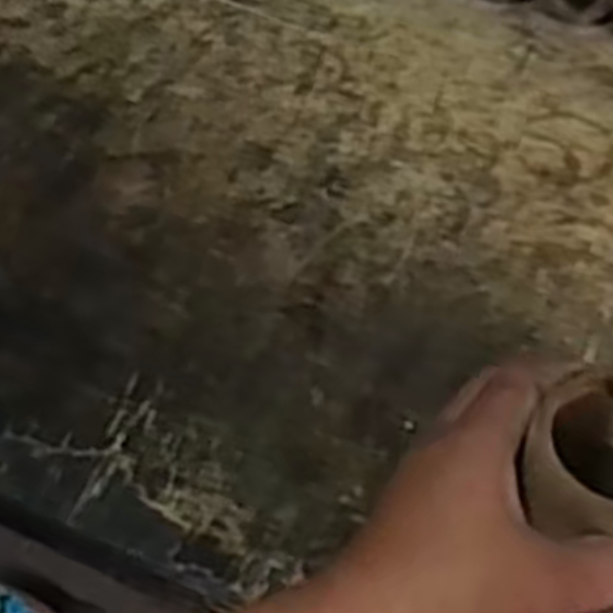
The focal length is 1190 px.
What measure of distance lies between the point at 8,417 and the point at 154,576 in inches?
4.83

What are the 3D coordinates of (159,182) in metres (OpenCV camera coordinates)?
(-0.096, -0.081, 0.766)

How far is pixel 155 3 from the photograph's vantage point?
878 millimetres

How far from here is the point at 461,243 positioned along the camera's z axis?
74.2 cm

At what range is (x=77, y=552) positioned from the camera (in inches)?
24.29

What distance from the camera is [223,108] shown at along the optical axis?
81.1 centimetres

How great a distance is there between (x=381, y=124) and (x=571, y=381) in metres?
0.378

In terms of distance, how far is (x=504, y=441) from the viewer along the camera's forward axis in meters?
0.456

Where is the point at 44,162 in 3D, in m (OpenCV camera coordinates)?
(-0.174, -0.095, 0.770)

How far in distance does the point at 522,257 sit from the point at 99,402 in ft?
0.888

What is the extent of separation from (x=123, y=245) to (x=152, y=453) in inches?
5.80

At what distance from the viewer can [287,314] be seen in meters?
0.703

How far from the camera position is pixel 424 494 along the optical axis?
1.451ft

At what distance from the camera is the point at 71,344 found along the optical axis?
68.7 centimetres

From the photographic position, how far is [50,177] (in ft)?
2.503

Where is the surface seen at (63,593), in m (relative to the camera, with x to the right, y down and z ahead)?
(-0.229, 0.268, 1.120)

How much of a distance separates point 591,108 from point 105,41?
1.136 ft

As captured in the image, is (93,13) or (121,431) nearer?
(121,431)

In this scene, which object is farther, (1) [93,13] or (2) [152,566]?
(1) [93,13]

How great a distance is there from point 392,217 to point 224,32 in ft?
0.704
